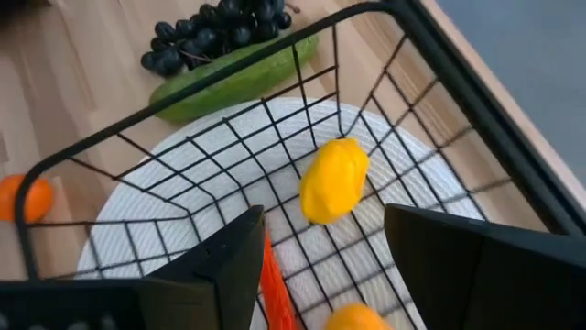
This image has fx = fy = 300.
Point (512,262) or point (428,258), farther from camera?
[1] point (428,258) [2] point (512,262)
[1]
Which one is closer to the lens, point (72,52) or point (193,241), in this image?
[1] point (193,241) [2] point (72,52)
[1]
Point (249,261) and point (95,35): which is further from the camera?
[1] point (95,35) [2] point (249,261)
[1]
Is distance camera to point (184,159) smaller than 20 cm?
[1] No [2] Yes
[1]
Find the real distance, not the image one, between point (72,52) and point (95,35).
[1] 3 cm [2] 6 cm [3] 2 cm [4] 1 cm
[1]
